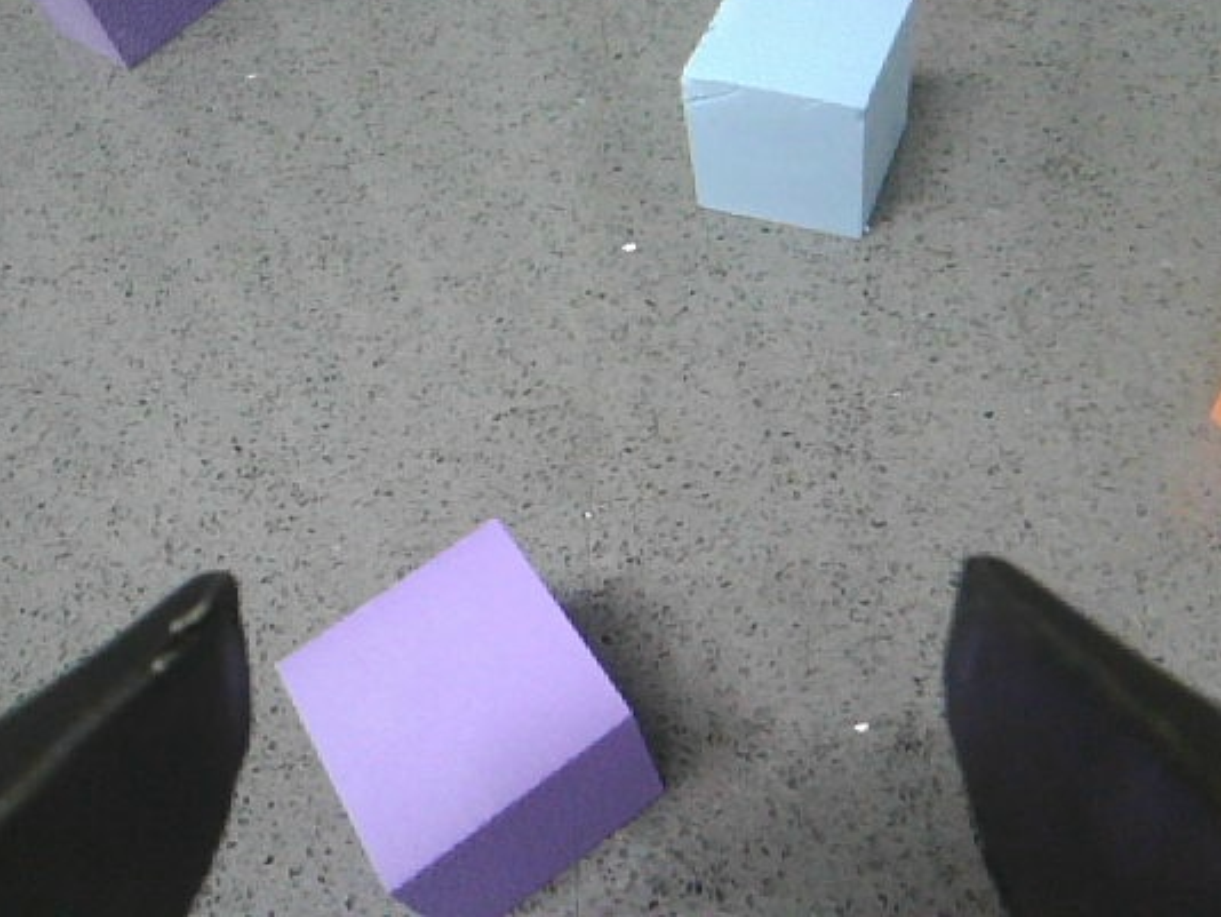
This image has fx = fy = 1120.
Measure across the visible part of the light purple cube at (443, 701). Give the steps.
Actual size ≈ 8.2 cm
Opposite edges: (375, 599), (559, 875)
Apparent size = √((559 − 375)² + (875 − 599)²) = 332 px
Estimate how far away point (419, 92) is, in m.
0.47
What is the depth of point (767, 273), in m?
0.38
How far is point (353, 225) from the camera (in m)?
0.43
